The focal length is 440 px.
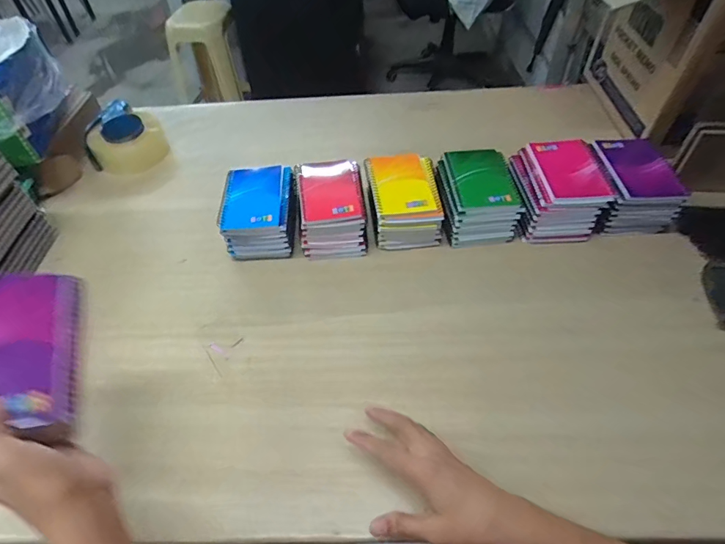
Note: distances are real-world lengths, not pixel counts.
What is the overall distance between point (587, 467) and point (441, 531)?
197 millimetres

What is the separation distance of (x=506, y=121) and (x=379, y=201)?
58.3 cm

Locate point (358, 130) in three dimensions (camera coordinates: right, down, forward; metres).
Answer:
(-0.010, -0.325, 1.000)

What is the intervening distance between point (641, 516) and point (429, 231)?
39.8cm

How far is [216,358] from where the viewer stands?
0.55m

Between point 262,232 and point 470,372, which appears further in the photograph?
point 262,232

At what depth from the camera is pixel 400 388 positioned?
0.51 metres

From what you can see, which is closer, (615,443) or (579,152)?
(615,443)

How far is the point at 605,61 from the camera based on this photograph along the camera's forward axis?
0.92 metres

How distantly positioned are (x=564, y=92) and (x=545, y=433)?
790 mm

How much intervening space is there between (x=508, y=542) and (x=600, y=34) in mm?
958

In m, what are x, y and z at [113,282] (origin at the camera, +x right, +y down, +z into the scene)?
(-0.372, 0.016, 0.629)

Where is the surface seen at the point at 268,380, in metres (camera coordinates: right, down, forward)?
(-0.114, 0.131, 0.521)

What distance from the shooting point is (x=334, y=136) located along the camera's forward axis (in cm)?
101.9

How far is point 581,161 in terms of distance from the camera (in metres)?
0.67

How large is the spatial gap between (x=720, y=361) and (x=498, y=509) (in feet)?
1.25

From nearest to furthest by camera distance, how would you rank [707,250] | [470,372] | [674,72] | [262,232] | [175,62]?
[470,372], [262,232], [707,250], [674,72], [175,62]

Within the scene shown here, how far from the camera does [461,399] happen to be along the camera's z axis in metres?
0.51

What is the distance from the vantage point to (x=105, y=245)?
68.0 centimetres

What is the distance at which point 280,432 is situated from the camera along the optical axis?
0.48 m

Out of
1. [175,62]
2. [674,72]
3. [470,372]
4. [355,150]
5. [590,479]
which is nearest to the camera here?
[590,479]

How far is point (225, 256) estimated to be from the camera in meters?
0.66

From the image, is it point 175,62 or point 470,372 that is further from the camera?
point 175,62
